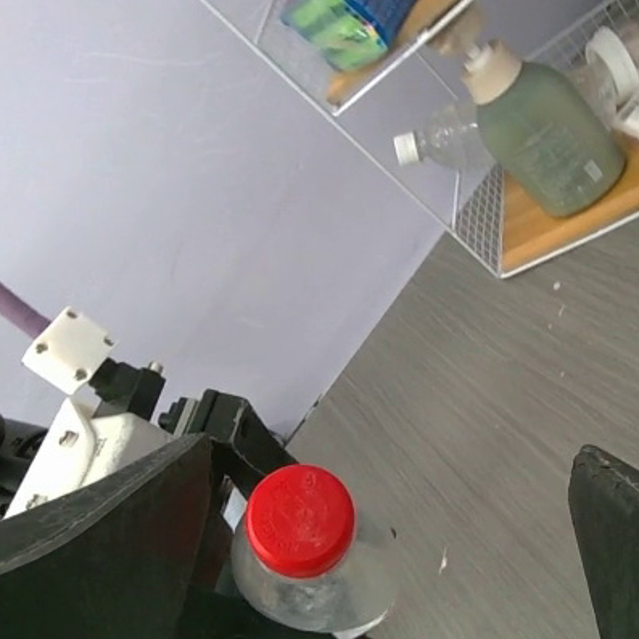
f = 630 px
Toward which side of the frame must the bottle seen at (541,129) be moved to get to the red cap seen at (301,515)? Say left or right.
Left.
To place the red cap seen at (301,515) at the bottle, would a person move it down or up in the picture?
Up.
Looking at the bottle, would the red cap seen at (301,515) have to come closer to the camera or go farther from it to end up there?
Farther.
